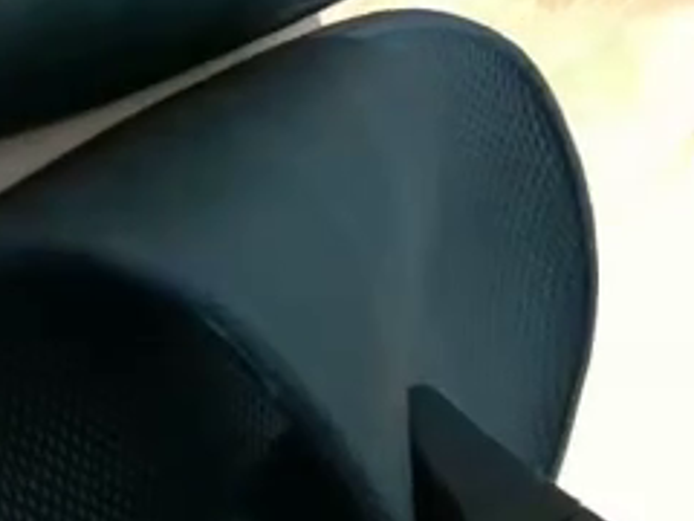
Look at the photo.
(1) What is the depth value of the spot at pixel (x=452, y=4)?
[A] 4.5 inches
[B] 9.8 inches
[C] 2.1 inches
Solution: [B]
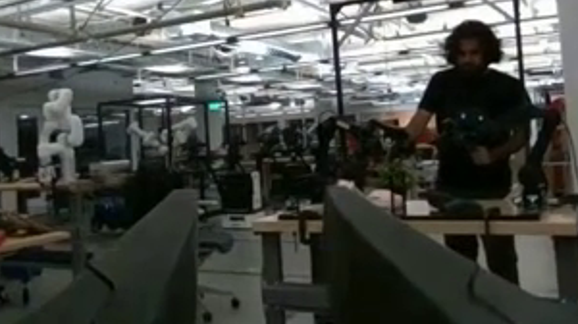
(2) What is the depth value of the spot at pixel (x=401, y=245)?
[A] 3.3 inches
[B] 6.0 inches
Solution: [A]
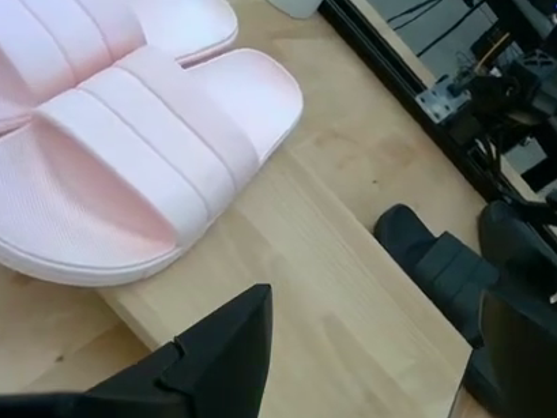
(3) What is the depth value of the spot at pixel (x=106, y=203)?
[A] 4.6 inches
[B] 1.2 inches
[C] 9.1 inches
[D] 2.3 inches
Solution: [C]
